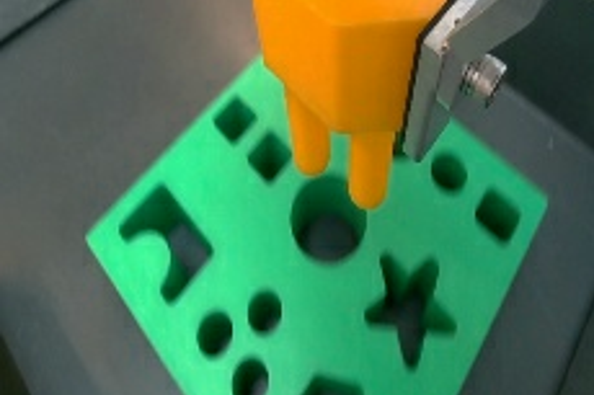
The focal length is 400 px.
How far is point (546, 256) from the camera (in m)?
0.315
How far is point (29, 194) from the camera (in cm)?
34.0
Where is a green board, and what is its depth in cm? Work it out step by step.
Pixel: (259, 287)
Edges: (129, 194), (474, 357)
Apparent size = √((474 - 129)² + (357 - 194)²) = 382 px
Actual size ≈ 24.2 cm
Distance = focal length × actual size / apparent size = 400 × 24.2 / 382 = 25.3 cm
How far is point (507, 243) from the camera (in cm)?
26.9
